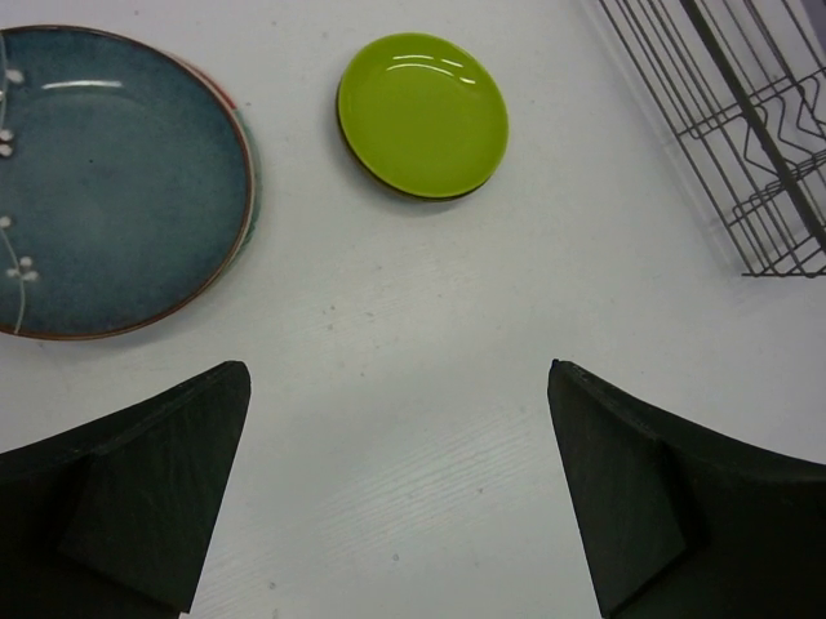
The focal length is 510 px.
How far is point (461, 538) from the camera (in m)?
0.41
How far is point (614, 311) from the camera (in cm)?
48.4
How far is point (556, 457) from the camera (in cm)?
44.2
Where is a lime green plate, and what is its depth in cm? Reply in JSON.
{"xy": [422, 115], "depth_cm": 43.9}
